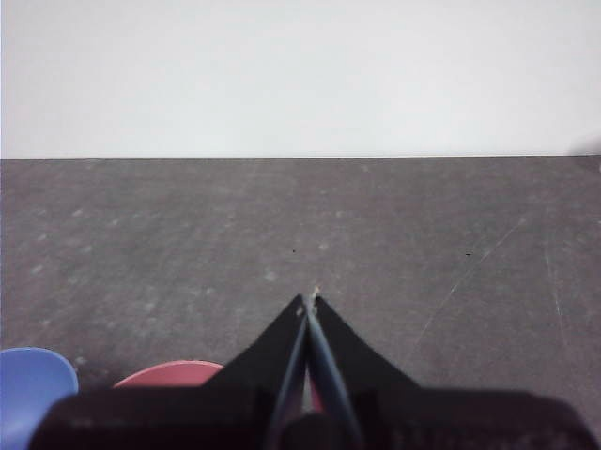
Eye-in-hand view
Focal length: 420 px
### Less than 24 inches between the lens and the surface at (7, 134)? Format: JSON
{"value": false}

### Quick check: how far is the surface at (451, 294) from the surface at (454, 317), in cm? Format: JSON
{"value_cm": 3.4}

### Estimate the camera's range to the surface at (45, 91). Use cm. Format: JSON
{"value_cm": 79.2}

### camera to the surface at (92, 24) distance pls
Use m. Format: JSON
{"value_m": 0.717}

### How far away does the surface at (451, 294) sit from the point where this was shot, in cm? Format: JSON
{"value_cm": 48.4}

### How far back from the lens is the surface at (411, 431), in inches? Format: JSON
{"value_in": 2.1}

